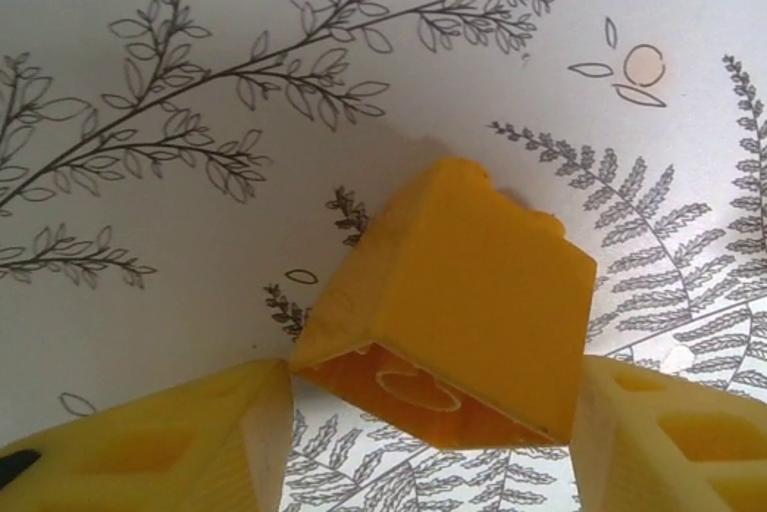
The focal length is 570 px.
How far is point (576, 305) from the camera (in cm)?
8.3
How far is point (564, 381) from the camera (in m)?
0.078
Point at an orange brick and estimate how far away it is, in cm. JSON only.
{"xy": [450, 312], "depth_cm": 7.4}
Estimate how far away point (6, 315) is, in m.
0.090
